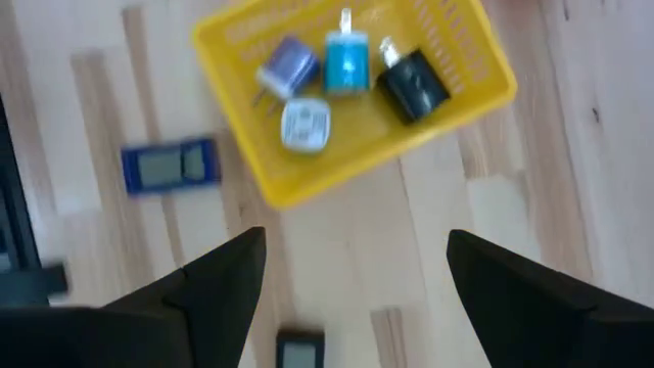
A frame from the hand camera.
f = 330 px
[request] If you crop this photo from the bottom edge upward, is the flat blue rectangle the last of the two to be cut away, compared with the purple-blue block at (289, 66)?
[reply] no
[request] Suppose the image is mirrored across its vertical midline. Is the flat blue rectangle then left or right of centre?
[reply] right
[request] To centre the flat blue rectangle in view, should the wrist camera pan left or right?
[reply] left
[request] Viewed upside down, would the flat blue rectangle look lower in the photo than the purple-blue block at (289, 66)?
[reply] no
